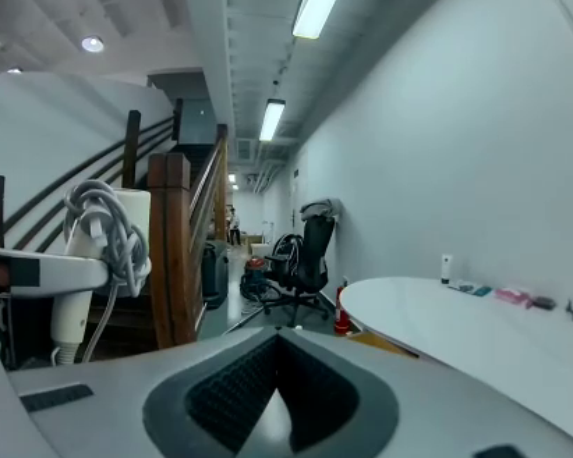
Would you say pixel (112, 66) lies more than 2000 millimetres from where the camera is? Yes
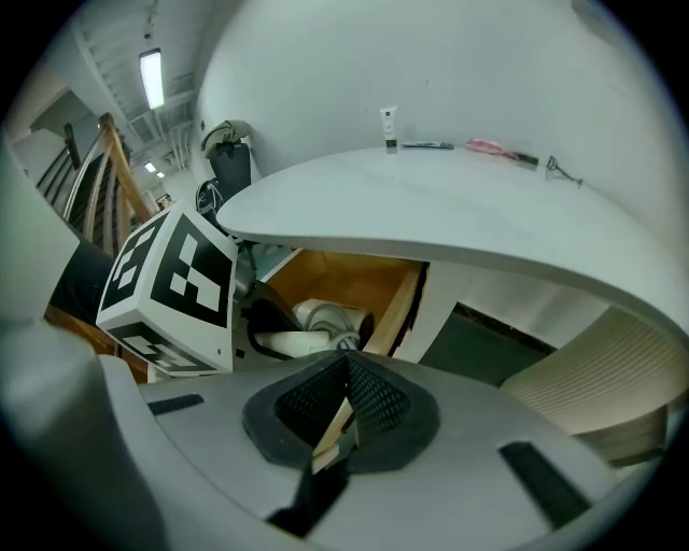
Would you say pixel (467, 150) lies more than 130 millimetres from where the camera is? Yes
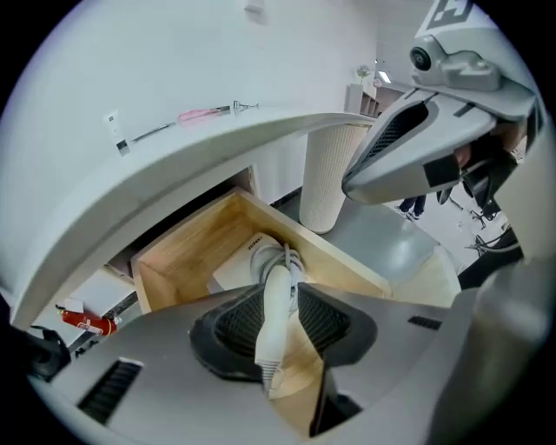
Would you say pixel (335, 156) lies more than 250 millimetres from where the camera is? Yes
